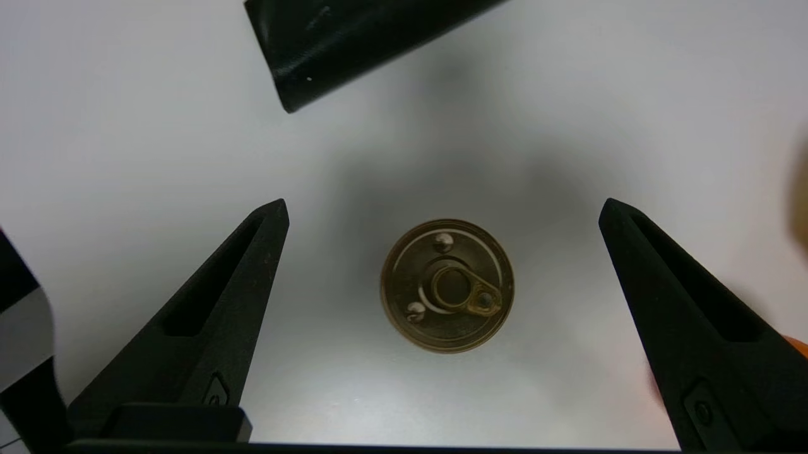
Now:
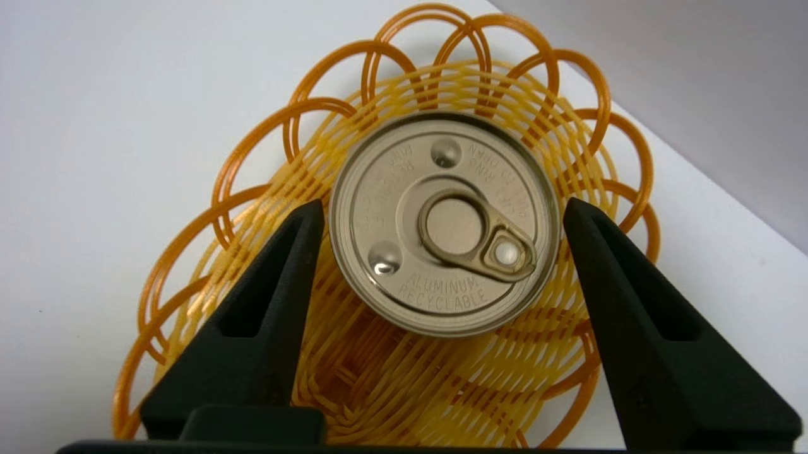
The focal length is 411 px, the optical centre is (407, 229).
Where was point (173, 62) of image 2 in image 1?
out of view
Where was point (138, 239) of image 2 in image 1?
[705, 112]
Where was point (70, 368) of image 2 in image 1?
[666, 182]
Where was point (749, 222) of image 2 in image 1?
out of view
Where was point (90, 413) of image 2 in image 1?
[672, 211]
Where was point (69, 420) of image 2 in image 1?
[663, 212]
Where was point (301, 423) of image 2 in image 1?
on the gripper
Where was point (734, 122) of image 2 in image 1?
out of view
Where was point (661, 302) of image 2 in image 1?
on the gripper
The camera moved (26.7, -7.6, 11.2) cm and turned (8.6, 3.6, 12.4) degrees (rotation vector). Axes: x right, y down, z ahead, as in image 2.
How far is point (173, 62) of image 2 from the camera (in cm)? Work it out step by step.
In image 1: out of view, so can't triangulate
Estimated depth ≈ 18.8 cm
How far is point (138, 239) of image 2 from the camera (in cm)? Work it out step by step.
In image 1: (705, 112)
Lens distortion: small
With the camera's turn undone = (705, 112) rotated by (-8.6, -3.6, -12.4) degrees = (634, 126)
Disparity in x = 634 - 138 = 496 px
Pixels from centre = 634 - 407 = 227 px
Depth = (focal length · move right - pixels from centre · move ahead) / disparity = (411 · 26.7 - 227 · 11.2) / 496 = (10973.7 - 2542.4) / 496 = 8431.3 / 496 = 17.0 cm
